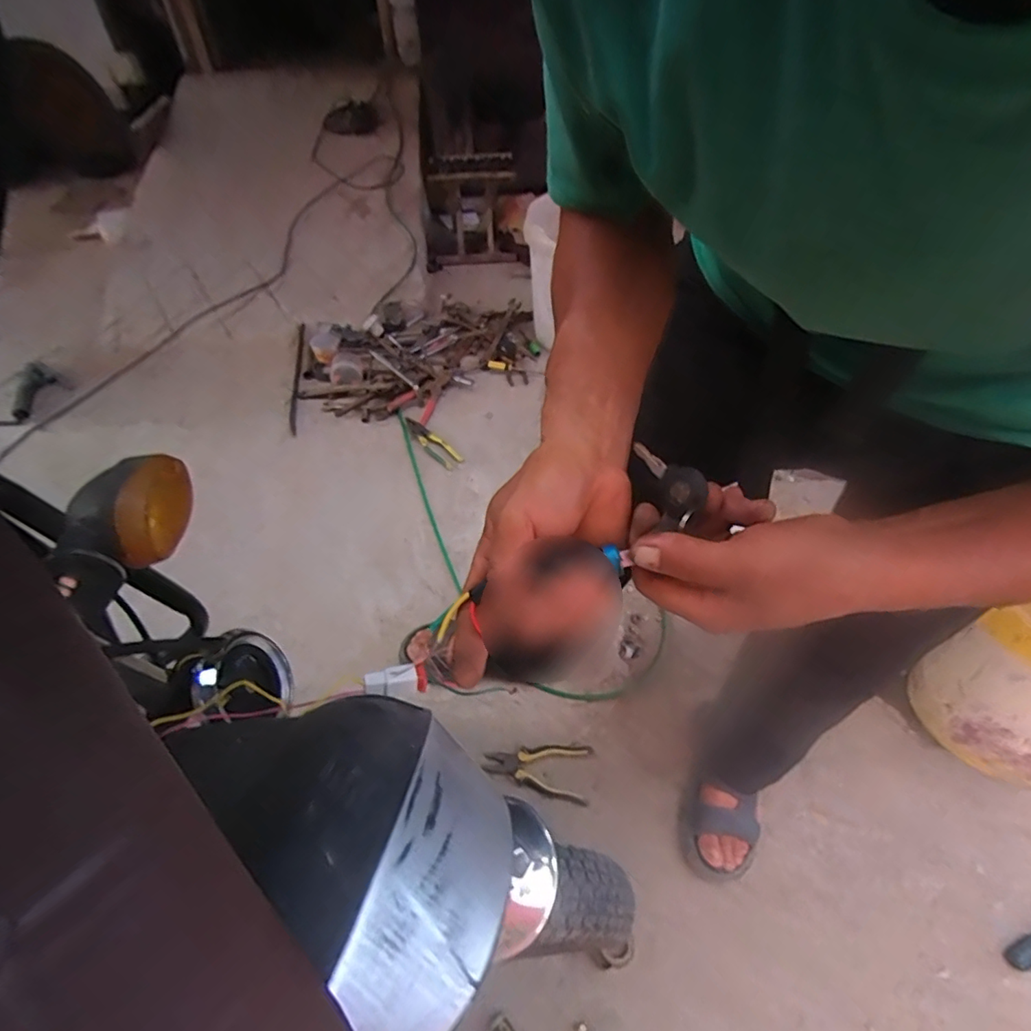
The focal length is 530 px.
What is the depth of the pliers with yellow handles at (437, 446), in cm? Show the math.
Edges: (403, 418), (456, 465)
Real span parallel to the image plane ≈ 18.3 cm
Span in the image = √((456 - 403)² + (465 - 418)²) = 71 px
Depth = focal length · real span / span in the image = 530 · 18.3 / 71 = 136.6 cm
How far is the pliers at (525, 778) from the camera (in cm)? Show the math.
Edges: (484, 755), (588, 804)
Real span parallel to the image plane ≈ 20.8 cm
Span in the image = √((588 - 484)² + (804 - 755)²) = 115 px
Depth = focal length · real span / span in the image = 530 · 20.8 / 115 = 95.9 cm
